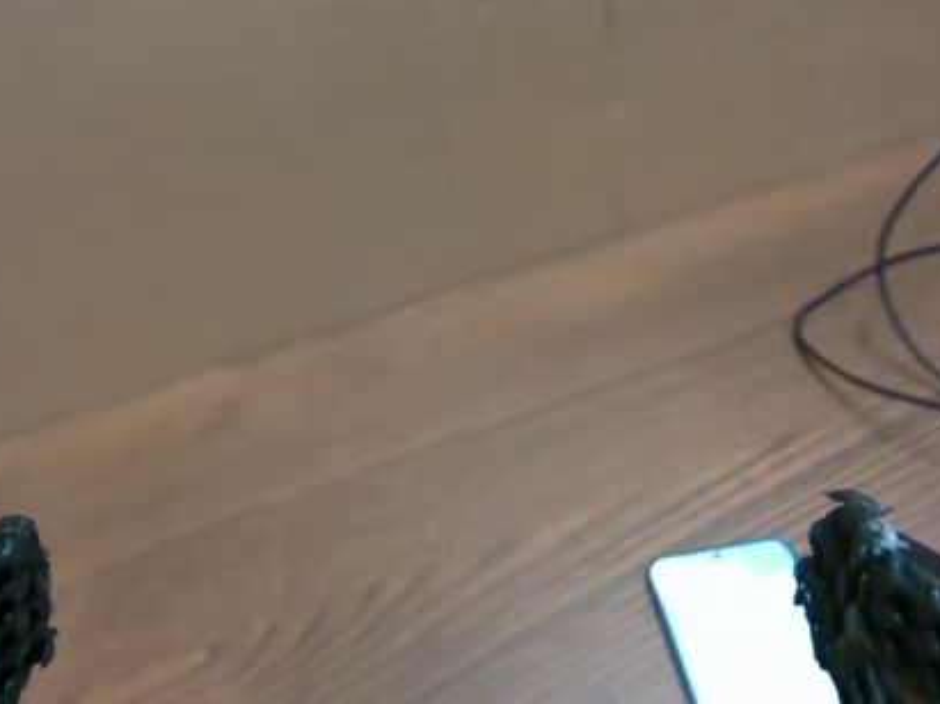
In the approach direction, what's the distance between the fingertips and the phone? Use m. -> Something like 0.204 m.
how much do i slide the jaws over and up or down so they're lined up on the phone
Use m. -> Shift it 0.162 m right and 0.230 m down.
